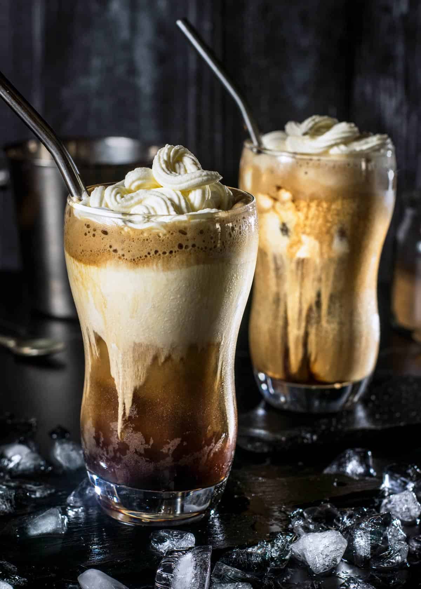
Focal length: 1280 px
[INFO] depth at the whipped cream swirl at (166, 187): 21.8 inches
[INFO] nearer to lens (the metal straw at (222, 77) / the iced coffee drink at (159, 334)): The iced coffee drink
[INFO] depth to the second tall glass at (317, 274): 26.4 inches
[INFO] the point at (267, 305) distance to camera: 27.1 inches
